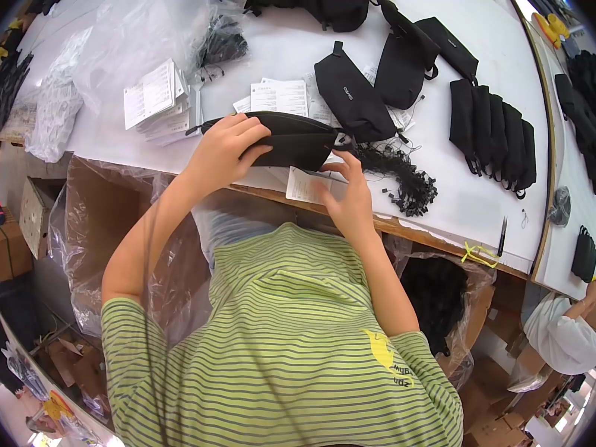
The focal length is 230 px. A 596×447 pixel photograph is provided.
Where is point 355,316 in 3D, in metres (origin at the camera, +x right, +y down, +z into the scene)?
(0.086, 0.139, 0.316)

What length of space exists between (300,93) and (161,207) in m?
0.300

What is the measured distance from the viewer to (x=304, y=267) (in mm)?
344

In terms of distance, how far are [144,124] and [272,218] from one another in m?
0.322

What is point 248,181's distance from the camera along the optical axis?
0.397 m

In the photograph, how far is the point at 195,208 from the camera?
0.517 m

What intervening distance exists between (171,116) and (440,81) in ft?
1.822

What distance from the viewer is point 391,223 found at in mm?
415

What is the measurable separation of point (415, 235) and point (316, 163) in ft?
0.807

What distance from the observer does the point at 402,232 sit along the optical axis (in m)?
0.417

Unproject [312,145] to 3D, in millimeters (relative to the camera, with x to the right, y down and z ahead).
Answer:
(21, -117, 330)

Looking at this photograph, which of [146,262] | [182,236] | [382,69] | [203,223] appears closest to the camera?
[146,262]

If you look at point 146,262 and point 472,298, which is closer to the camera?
point 146,262

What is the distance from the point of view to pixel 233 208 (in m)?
0.498

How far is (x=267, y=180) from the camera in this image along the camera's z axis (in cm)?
39.2

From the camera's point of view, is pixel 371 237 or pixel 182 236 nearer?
pixel 371 237

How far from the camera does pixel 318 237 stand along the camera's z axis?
43.8cm

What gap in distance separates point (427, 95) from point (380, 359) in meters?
0.493

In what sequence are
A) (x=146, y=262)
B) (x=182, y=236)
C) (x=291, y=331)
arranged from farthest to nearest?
(x=182, y=236) > (x=146, y=262) > (x=291, y=331)

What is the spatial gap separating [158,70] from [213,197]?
1.056 feet

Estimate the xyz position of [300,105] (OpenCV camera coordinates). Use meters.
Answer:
(0.004, -0.209, 0.369)

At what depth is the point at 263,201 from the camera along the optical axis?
1.723 ft
